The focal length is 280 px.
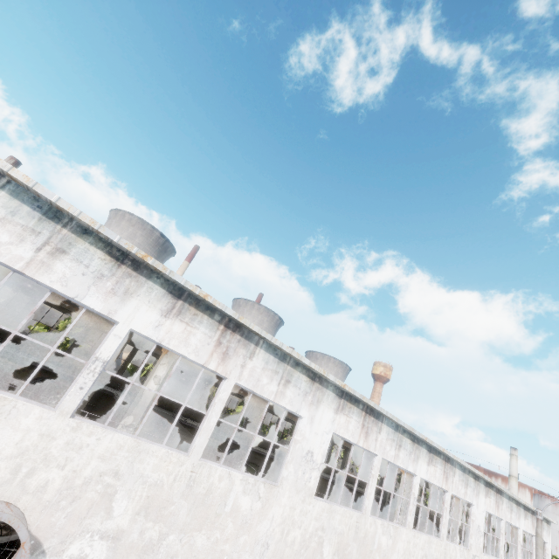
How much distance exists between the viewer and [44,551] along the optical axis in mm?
6750

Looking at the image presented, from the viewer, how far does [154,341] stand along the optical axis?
8938 mm

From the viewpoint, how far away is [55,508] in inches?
274

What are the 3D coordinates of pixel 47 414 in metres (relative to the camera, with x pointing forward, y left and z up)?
(7.10, 5.89, -3.43)

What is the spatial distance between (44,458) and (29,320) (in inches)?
3203

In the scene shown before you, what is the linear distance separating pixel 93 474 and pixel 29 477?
1355 millimetres

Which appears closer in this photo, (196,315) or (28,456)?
(28,456)

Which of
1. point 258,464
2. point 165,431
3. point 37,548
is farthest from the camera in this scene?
point 258,464

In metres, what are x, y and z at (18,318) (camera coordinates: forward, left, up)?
(20.42, 19.05, -2.84)

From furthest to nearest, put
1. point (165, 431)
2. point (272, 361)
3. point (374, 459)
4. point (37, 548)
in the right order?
1. point (165, 431)
2. point (374, 459)
3. point (272, 361)
4. point (37, 548)

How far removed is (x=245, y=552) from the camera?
9.64 meters

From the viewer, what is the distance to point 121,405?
1778cm

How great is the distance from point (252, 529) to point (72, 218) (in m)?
11.8

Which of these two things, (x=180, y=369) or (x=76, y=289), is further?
(x=180, y=369)

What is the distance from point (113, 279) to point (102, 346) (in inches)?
76.1

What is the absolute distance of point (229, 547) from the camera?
9336mm

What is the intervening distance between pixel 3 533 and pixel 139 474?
22.8 feet

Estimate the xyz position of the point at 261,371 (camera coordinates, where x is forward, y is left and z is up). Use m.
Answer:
(10.94, 0.70, -3.61)

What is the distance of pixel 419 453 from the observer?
1655 centimetres

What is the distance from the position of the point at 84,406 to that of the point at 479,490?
1141 inches

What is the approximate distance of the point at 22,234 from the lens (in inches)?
286

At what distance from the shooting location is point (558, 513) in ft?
198

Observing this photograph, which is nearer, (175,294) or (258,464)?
(175,294)
